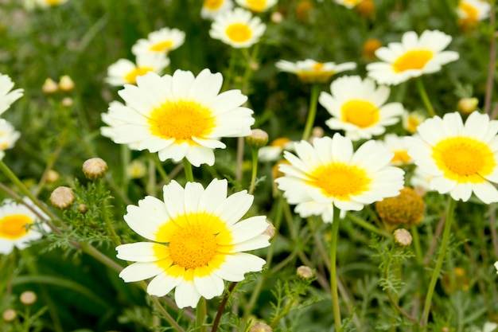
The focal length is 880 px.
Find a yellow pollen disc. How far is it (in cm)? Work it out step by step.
Location: (181, 121)
Opposite edges: (148, 120), (214, 121)
Apparent span = √((214 - 148)² + (121 - 120)²) = 66 px
Real span ≈ 2.5 cm
Distance from the camera = focal length × real span / apparent span = 880 × 2.5 / 66 = 33.3 cm
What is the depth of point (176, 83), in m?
0.347
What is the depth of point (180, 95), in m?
0.348
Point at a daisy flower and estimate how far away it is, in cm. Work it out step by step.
Location: (192, 241)
Opposite edges: (118, 257), (266, 224)
Apparent span = √((266 - 118)² + (257 - 224)²) = 152 px
Real span ≈ 5.2 cm
Distance from the camera = focal length × real span / apparent span = 880 × 5.2 / 152 = 30.1 cm
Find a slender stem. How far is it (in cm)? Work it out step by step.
Location: (438, 263)
Opposite edges: (422, 330), (454, 201)
Apparent span = √((454 - 422)² + (330 - 201)²) = 133 px
Real span ≈ 4.9 cm
Distance from the camera = focal length × real span / apparent span = 880 × 4.9 / 133 = 32.4 cm
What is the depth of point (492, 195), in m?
0.324
